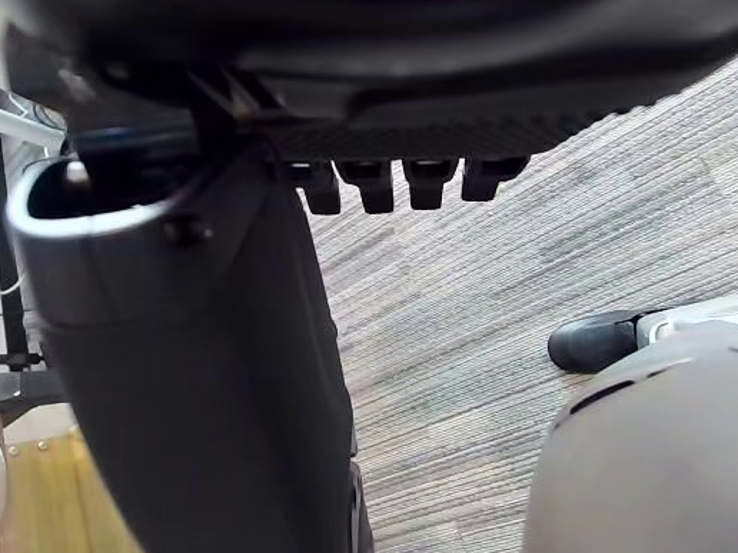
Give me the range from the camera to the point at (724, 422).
Close to 117 millimetres.
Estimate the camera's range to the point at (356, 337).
Estimated at 703 millimetres.
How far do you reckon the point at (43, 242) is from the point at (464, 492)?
Around 653 millimetres.
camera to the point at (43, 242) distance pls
It's 40 millimetres away.
